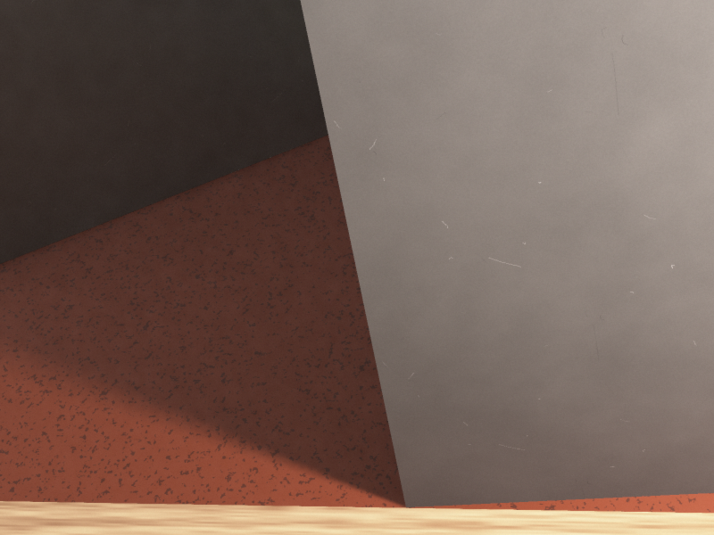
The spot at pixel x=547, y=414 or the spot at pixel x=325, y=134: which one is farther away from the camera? spot at pixel x=325, y=134
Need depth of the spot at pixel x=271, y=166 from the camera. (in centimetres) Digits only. 78.7
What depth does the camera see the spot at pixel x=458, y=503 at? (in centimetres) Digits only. 53.9
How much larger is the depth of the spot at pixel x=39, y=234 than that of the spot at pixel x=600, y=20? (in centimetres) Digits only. 44.0
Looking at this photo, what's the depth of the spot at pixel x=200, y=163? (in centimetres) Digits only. 76.5
